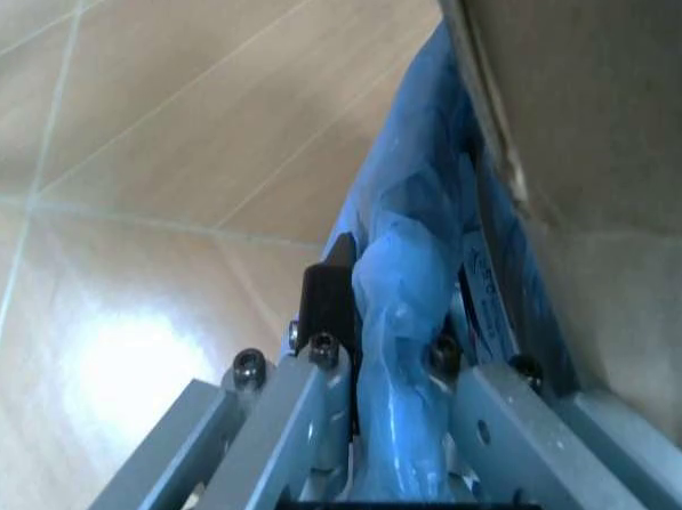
From the viewpoint of this photo, the point at (x=285, y=162) is 443 mm away.
The point at (x=159, y=202) lies at roughly 394 mm from the camera.
Taking depth into account, the point at (x=117, y=87) and the point at (x=143, y=35) are 60 mm apart.
The vector from the point at (x=102, y=134) to the point at (x=285, y=162) has a length of 201 mm.
